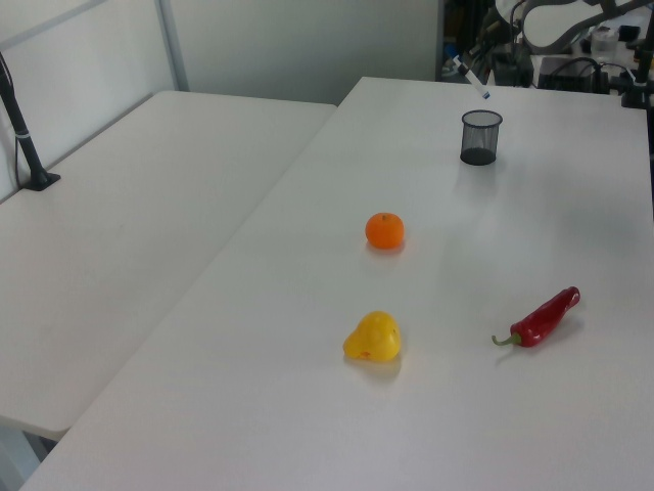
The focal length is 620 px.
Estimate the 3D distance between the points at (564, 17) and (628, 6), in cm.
9.7
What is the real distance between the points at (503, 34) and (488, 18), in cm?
4.2
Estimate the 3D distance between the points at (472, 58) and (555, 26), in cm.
24.5
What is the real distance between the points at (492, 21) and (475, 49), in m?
0.062
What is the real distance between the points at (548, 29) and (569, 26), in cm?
3.4
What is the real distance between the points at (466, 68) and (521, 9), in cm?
20.0
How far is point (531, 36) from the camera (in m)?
1.054
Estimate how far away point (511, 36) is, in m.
1.214
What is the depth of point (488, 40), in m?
1.233
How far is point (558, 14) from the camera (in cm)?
101.2
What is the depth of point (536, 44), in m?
1.057
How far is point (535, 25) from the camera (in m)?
1.039
